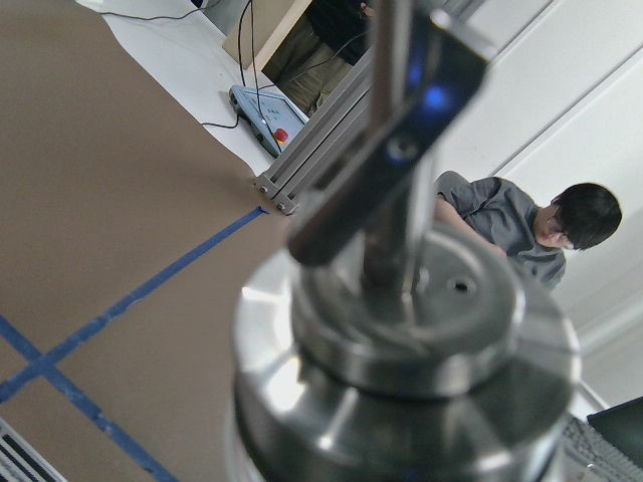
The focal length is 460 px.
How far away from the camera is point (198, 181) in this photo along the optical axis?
56.1cm

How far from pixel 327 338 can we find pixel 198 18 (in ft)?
4.457

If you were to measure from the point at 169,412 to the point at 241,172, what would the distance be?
0.371 meters

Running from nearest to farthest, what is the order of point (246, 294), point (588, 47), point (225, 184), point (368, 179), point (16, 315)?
point (368, 179)
point (246, 294)
point (16, 315)
point (225, 184)
point (588, 47)

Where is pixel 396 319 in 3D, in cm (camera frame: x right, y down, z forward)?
(1.7, 1.8, 10.5)

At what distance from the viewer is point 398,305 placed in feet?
0.355

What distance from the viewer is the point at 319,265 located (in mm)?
106

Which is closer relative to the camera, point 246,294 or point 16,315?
point 246,294

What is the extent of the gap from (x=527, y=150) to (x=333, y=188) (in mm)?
2425

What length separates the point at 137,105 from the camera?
1.912ft

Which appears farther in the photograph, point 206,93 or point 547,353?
point 206,93

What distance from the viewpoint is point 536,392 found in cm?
9.9

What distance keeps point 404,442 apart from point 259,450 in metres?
0.034

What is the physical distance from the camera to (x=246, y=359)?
10.7cm

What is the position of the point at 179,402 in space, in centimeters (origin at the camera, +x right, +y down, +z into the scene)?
(-10.8, 12.3, 35.0)

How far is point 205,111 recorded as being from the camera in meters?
0.923

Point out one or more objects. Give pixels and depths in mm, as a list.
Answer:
- silver cap (402, 371): 97 mm

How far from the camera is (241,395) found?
106 millimetres
